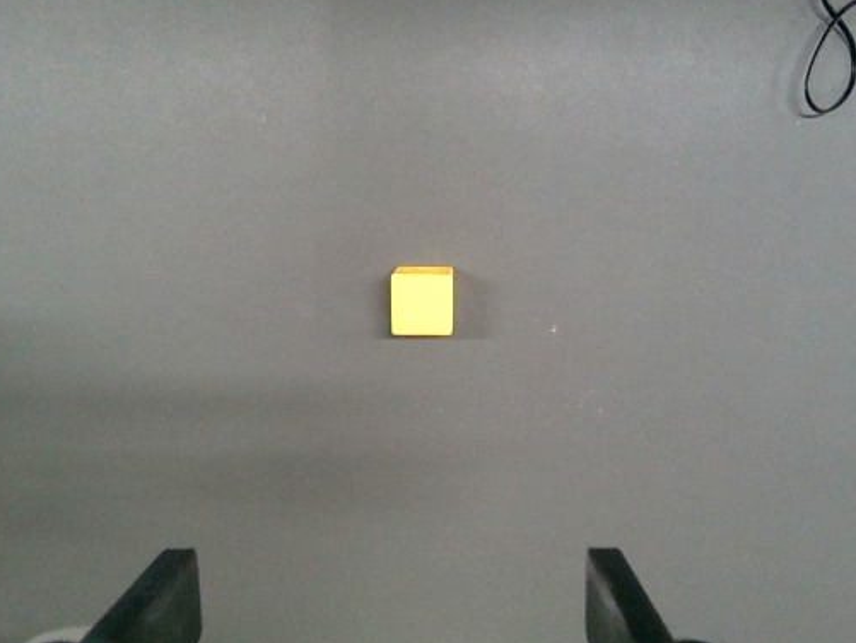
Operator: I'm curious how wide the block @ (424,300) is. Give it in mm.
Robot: 53 mm
